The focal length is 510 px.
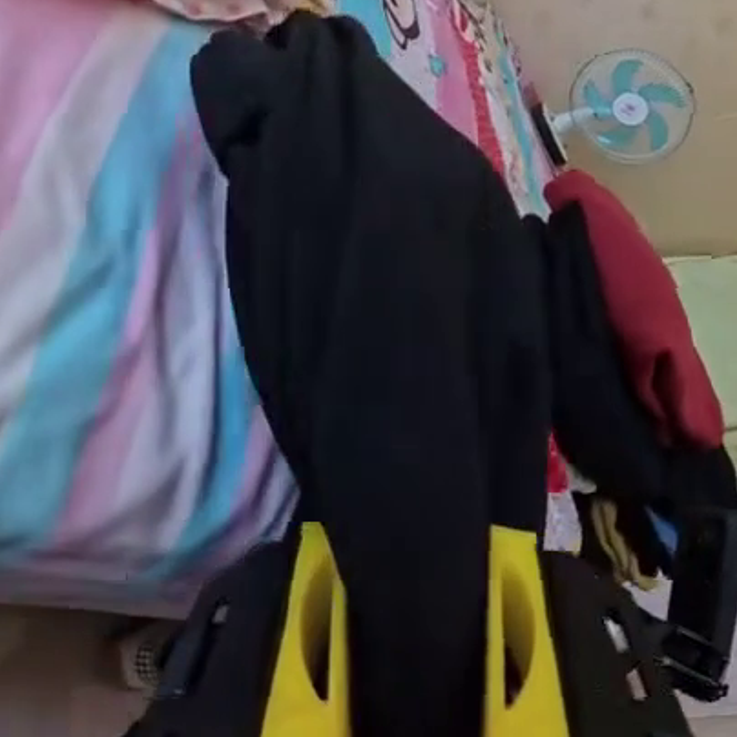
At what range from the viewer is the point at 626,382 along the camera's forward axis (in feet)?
1.682

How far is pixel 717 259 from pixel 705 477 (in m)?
1.951

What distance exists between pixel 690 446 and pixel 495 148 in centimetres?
54.7

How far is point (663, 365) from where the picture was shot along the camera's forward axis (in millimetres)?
490

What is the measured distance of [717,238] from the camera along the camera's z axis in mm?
1988

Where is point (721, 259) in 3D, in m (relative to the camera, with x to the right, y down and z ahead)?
(1.537, -0.594, 2.013)

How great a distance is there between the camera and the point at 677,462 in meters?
0.548

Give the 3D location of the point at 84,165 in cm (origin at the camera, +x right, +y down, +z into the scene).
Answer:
(-10.1, -7.9, 17.2)

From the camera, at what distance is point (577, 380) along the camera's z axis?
500 mm

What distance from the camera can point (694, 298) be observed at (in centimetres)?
199.8

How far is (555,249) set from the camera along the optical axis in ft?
1.941

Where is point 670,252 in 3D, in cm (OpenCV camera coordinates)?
(132.9, -60.7, 212.5)

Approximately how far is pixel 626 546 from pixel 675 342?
0.292 meters

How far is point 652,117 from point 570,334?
4.114 ft

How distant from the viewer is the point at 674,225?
1.996m

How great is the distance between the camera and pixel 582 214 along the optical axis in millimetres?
597
